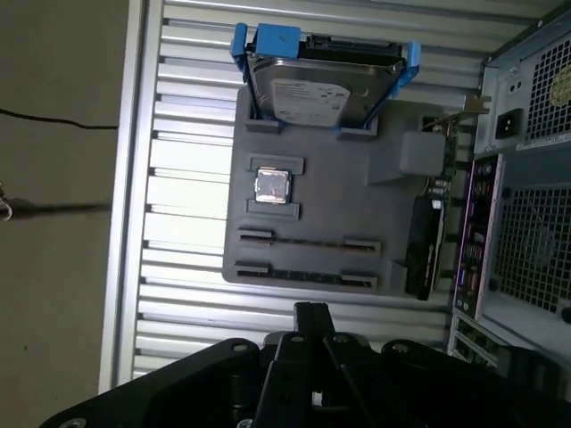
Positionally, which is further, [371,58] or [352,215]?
[352,215]

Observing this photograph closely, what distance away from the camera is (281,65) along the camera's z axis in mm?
224

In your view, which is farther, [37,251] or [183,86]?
[37,251]

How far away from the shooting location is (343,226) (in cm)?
36.8

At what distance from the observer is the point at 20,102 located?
1.147 m

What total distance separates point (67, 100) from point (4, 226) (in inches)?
18.44

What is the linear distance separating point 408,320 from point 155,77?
37.7cm

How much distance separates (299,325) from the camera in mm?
138

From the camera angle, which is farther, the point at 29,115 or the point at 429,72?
the point at 29,115

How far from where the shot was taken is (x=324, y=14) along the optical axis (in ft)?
1.206

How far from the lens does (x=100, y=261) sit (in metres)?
1.165

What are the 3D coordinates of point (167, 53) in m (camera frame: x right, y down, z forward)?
(-0.125, -0.174, 0.369)

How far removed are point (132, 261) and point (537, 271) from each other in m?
0.372

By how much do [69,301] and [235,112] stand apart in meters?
1.123

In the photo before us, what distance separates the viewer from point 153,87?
1.214 ft

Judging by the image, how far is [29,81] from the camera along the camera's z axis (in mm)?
1144

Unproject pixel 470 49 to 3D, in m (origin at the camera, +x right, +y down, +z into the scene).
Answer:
(0.195, -0.179, 0.370)

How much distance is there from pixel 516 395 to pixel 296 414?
0.053m

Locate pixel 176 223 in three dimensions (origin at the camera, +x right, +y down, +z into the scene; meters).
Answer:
(-0.118, 0.006, 0.377)

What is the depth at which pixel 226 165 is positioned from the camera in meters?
0.374

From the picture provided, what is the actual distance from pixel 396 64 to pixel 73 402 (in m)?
1.460

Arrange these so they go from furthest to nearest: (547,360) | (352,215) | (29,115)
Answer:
(29,115)
(352,215)
(547,360)

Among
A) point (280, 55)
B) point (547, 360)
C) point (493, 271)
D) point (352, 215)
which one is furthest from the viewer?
point (352, 215)
